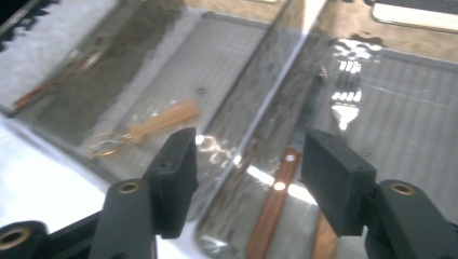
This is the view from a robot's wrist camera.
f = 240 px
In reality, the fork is 28 millimetres wide.
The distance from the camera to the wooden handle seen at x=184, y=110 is 257 millimetres.
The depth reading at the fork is 238 millimetres.
